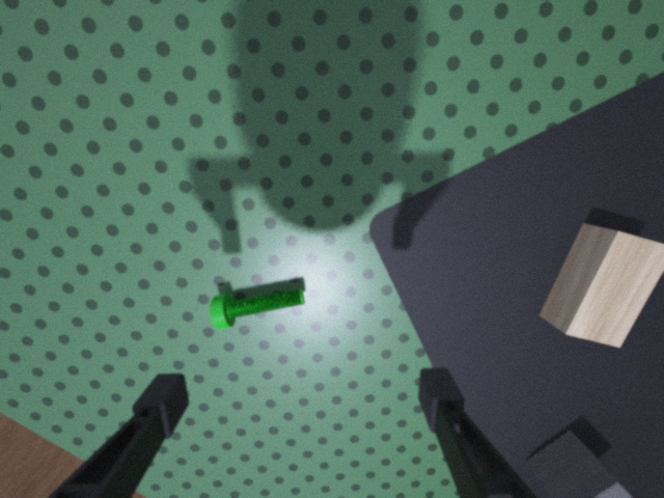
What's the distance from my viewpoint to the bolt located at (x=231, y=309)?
17.3 centimetres or so.

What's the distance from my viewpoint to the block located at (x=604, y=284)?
16.4 centimetres or so.

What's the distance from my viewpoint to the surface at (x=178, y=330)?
18.9 centimetres or so.

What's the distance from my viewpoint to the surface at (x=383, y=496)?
22.9 centimetres or so.

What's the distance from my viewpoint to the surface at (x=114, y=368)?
19.5 centimetres or so.

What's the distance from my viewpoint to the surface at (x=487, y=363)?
20.1 centimetres or so.

